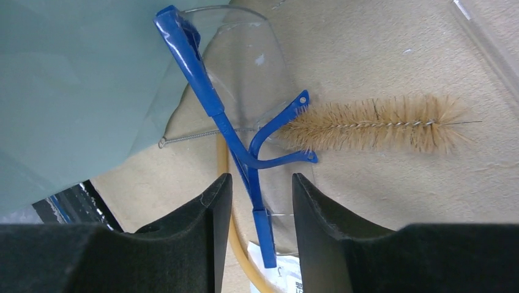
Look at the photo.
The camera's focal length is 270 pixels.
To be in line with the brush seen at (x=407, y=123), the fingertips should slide 7.6 centimetres right.
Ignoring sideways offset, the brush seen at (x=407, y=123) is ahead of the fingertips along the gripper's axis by 1.5 centimetres.
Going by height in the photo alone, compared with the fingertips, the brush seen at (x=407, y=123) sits higher.
